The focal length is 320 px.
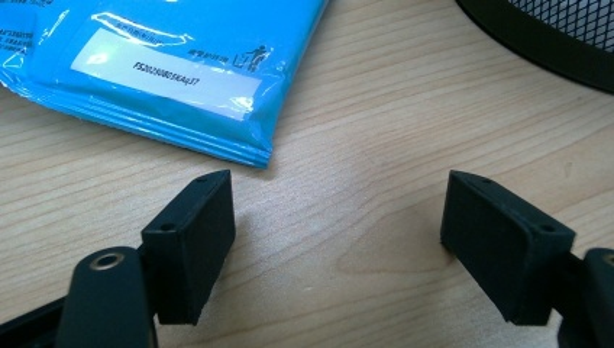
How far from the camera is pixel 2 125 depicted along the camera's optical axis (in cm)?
12.9

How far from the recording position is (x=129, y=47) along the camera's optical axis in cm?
11.9

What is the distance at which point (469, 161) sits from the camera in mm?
125

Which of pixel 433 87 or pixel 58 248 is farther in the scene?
pixel 433 87

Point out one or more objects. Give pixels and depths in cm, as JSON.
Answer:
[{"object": "white label", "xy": [167, 71], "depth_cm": 11.7}]

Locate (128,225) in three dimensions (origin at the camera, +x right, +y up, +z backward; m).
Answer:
(-0.062, -0.018, -0.109)

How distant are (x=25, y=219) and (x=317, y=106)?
116 mm

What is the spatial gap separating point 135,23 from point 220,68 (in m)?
0.04

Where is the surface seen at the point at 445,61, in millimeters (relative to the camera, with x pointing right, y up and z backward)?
(65, 53, -148)

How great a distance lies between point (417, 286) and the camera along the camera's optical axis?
0.344 feet

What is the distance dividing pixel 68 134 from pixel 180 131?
50mm

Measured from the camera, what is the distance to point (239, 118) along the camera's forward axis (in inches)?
4.47

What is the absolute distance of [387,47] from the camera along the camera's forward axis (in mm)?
151

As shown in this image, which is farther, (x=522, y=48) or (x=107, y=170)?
(x=522, y=48)

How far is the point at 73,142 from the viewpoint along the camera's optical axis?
4.89 inches

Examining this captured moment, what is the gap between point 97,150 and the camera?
12.3 cm

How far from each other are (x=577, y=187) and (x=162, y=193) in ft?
0.52

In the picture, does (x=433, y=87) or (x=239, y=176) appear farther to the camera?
(x=433, y=87)
